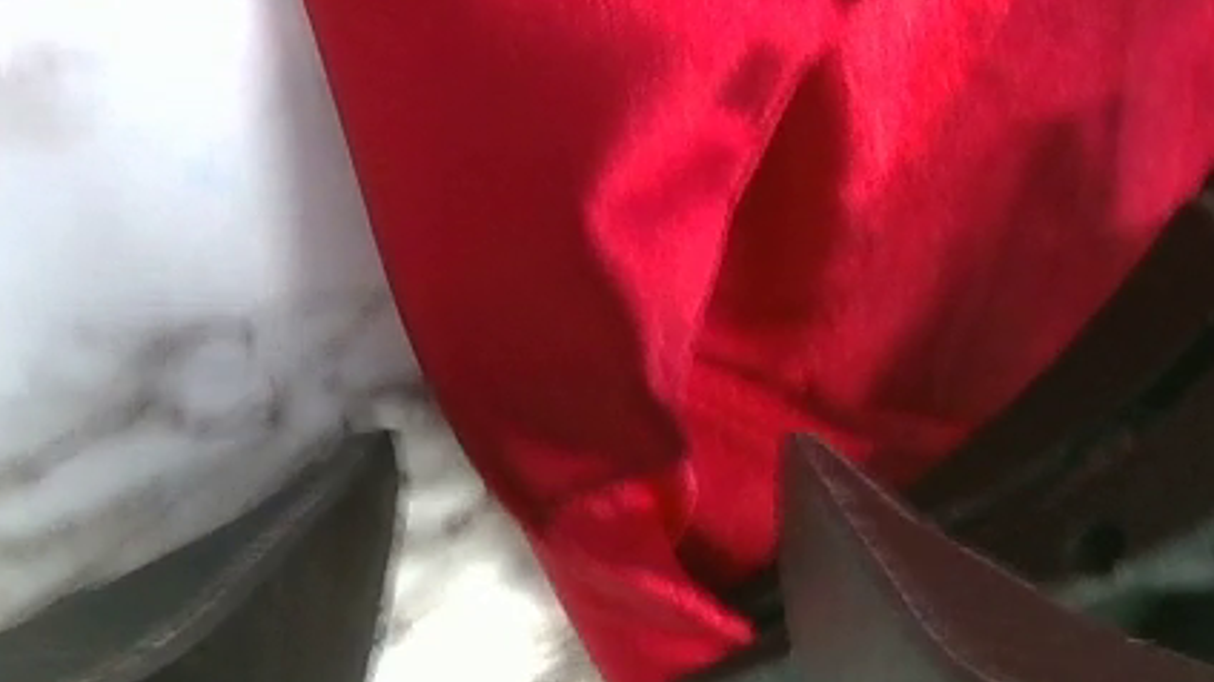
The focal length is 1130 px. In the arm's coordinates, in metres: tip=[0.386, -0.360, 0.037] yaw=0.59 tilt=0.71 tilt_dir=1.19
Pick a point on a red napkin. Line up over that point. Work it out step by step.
Red napkin: at (791, 12)
Spot straight below the gripper: (548, 431)
Offset right in the picture ≈ 0.039 m
Offset up in the picture ≈ 0.052 m
Picture right, in the arm's axes = (cos(yaw), sin(yaw)) = (cos(0.59), sin(0.59)) = (0.831, 0.556)
Picture up, in the arm's axes = (-sin(yaw), cos(yaw)) = (-0.556, 0.831)
Move = offset right × picture right + offset up × picture up = 0.039 × (0.831, 0.556) + 0.052 × (-0.556, 0.831) = (0.003, 0.065) m
New position = tip + move = (0.386, -0.360) + (0.003, 0.065) = (0.389, -0.295) m
Length of the move = √(0.003² + 0.065²) = 0.065 m
Lined up already (within 0.02 m)? 0.065 ≥ 0.02, so no
